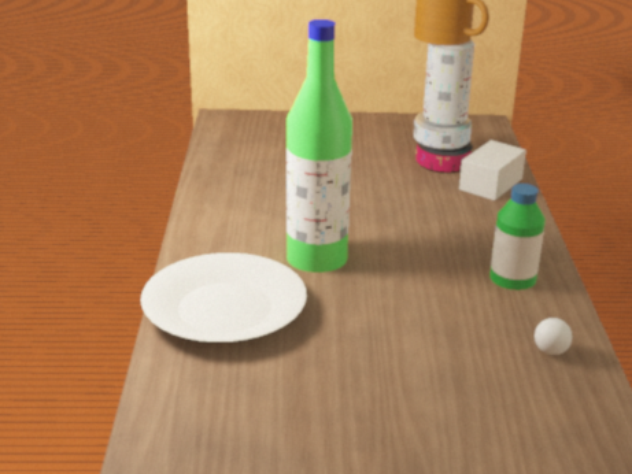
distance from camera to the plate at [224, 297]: 113 cm
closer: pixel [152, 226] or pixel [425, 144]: pixel [425, 144]
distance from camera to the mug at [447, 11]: 135 cm
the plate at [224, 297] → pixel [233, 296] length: 1 cm
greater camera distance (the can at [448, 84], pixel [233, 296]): the can at [448, 84]
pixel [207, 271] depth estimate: 117 cm
